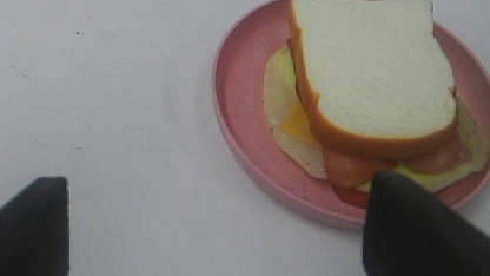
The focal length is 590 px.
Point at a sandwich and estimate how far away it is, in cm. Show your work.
Position in the image: (362, 100)
Opposite edges: (272, 130), (448, 61)
Apparent span = sqrt((448 - 272)^2 + (130 - 61)^2) = 189 px
Actual span: about 13.0 cm
Depth = focal length * actual span / apparent span = 590 * 13.0 / 189 = 40.6 cm
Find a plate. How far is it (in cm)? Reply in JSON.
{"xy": [259, 33], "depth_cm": 47.2}
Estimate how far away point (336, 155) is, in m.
0.382
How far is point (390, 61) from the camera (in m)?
0.409
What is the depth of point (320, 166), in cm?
38.6
